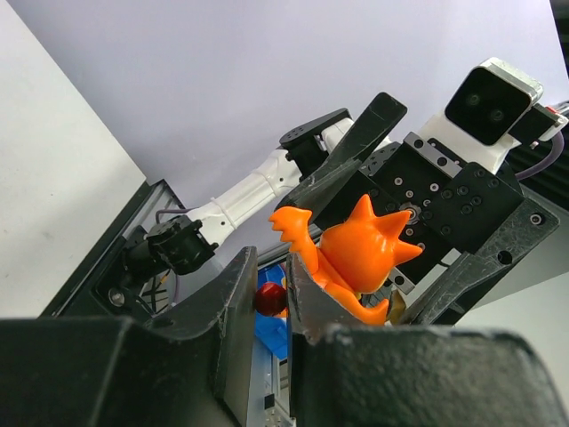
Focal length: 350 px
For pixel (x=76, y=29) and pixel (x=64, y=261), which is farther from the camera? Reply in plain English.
The farther one is pixel (x=76, y=29).
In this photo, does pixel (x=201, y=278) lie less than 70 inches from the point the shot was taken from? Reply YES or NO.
YES
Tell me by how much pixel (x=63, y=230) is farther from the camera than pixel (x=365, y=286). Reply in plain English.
Pixel (x=63, y=230) sits 13.0 inches further back.
